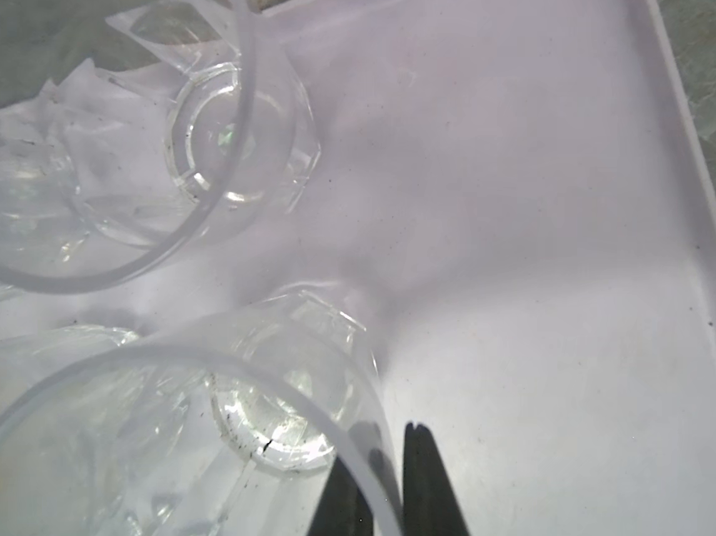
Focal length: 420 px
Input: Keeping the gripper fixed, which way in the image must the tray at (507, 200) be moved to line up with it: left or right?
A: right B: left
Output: B
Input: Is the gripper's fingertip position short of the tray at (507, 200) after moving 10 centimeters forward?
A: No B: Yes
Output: A
